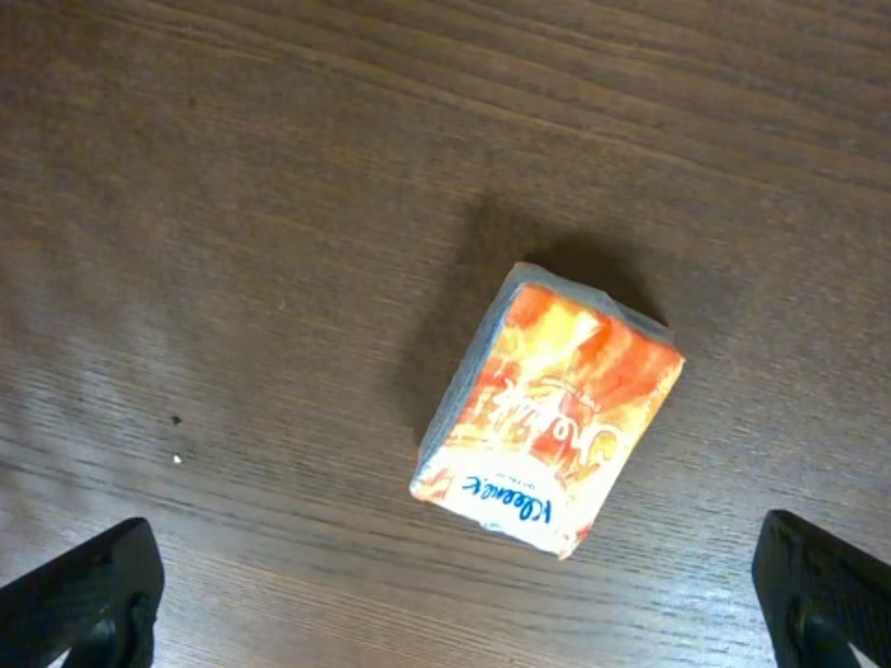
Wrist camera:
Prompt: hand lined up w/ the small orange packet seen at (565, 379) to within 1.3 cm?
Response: No

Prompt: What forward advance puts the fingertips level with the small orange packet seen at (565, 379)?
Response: Approx. 7.3 cm

